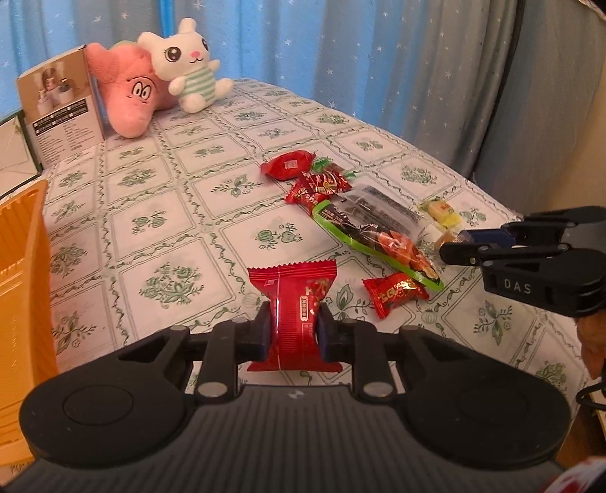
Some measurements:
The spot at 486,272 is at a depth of 14 centimetres.
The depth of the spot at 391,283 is 20 centimetres.
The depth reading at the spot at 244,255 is 23 centimetres.
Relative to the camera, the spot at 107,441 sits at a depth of 4 centimetres.
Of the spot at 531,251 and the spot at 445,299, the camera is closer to the spot at 531,251.
